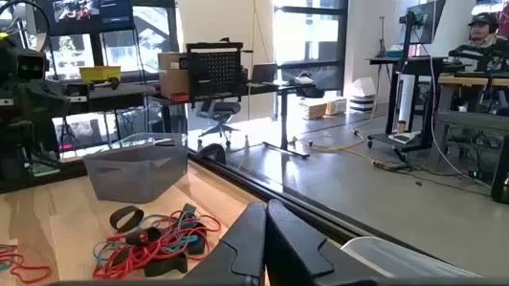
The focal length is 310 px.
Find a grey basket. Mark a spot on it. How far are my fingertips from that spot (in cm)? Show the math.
Where the fingertips would meet: pixel (267, 215), depth ≈ 10.9 cm
Grey basket: pixel (134, 170), depth ≈ 52.8 cm
Ahead = object depth - fingertip depth = 52.8 - 10.9 = 41.9 cm
Right of the fingertips ≈ -18.6 cm
Down from the fingertips ≈ -0.4 cm
Distance = √(ahead² + right² + down²) = √(41.9² + (-18.6)² + (-0.4)²) = 45.8 cm
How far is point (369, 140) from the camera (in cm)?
370.4
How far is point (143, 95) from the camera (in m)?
1.094
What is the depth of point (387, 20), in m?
5.212
